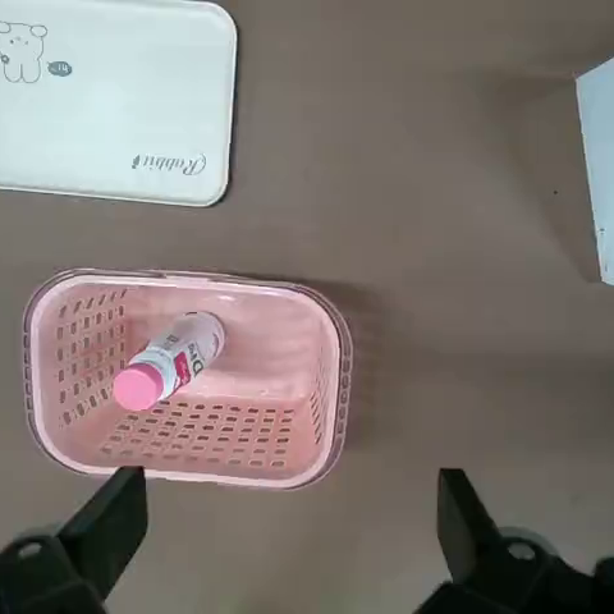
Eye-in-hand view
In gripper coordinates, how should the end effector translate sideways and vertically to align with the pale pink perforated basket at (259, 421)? 73 millimeters left, then 130 millimeters down
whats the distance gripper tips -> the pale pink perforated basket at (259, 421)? around 443 millimeters
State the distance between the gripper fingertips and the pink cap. around 301 millimeters
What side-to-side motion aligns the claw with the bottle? 134 millimeters left
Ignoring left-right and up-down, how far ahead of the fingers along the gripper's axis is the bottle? around 299 millimeters
